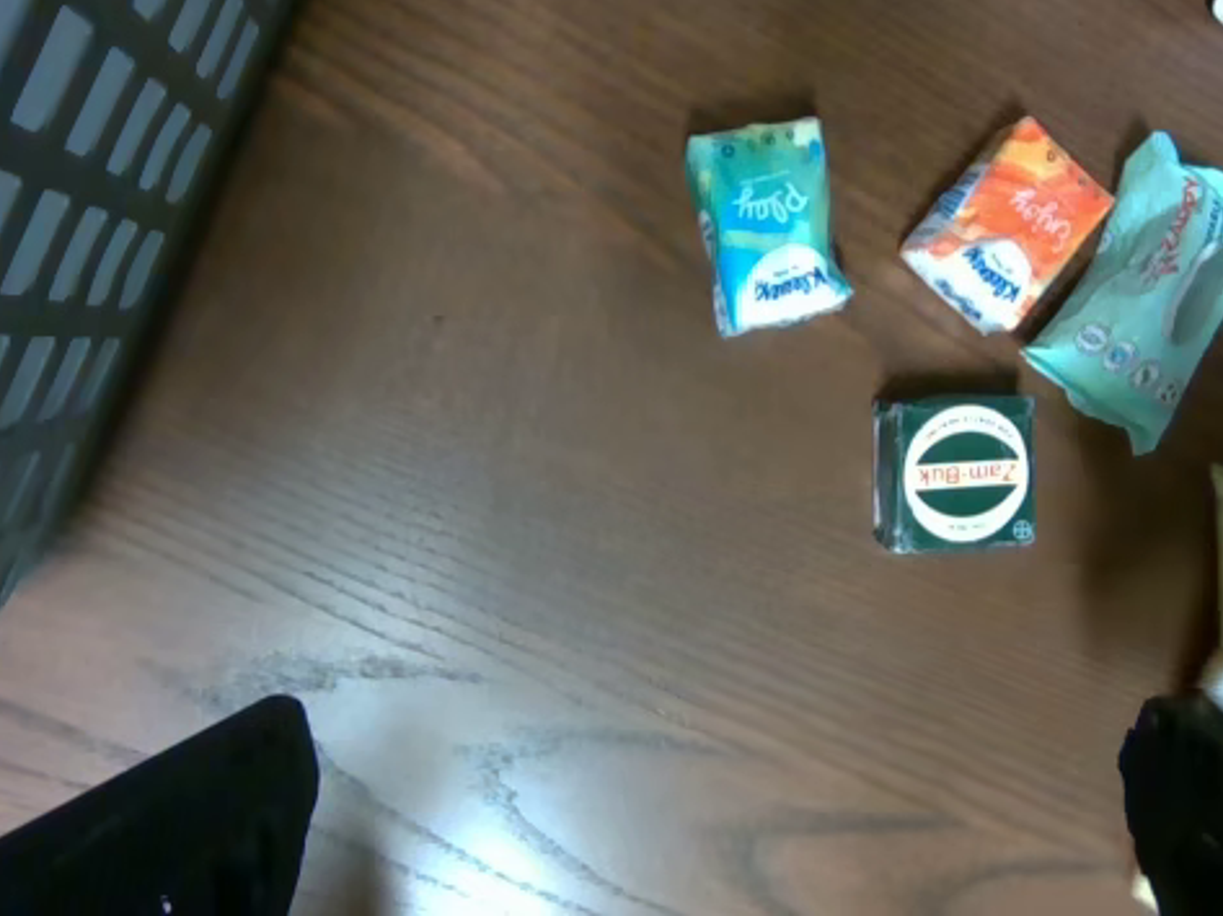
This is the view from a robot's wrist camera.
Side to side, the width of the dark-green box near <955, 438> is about 6.6 centimeters.
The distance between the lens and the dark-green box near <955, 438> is 34.0 centimeters.
